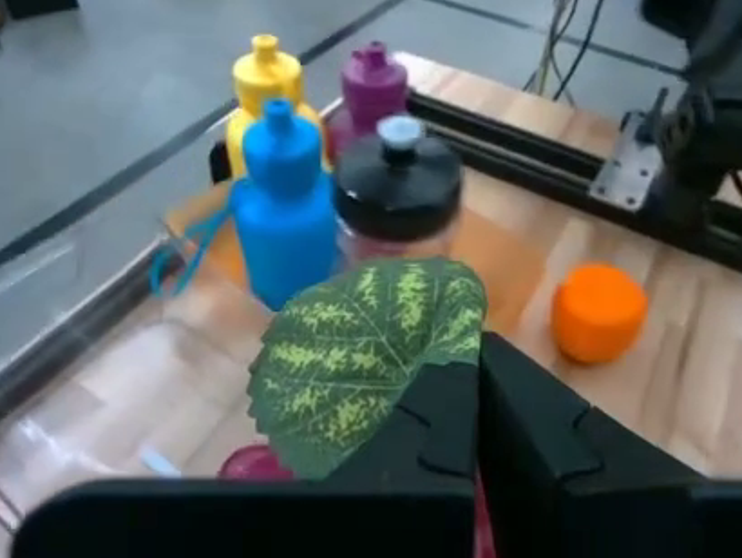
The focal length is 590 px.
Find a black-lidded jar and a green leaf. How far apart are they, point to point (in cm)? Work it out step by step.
Black-lidded jar: pixel (399, 171), depth ~ 28.5 cm
Green leaf: pixel (390, 319), depth ~ 11.6 cm
Offset in the image plane ~ 5.3 cm
Depth offset = 28.5 - 11.6 = 16.9 cm
Distance = sqrt(offset in the image plane**2 + depth offset**2) = sqrt(5.3**2 + 16.9**2) = 17.7 cm
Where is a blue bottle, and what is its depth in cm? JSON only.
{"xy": [281, 200], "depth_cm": 36.3}
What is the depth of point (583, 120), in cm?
70.5
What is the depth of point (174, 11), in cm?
265.7
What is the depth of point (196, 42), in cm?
247.8
